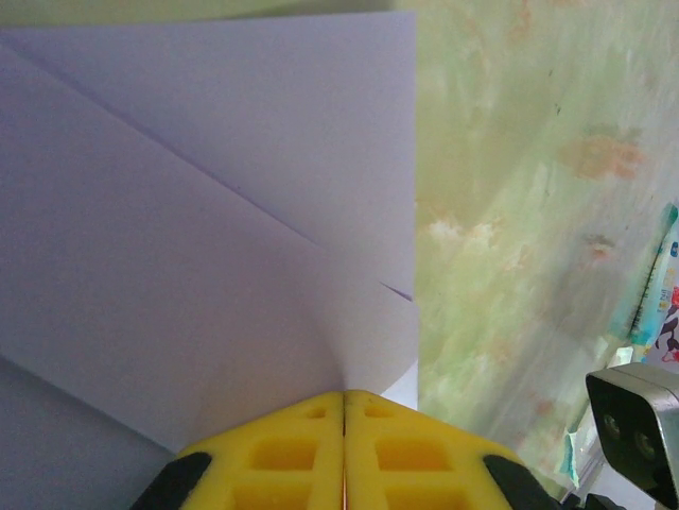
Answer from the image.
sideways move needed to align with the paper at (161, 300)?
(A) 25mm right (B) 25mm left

(B)

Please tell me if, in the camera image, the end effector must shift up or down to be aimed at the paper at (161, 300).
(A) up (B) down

(A)

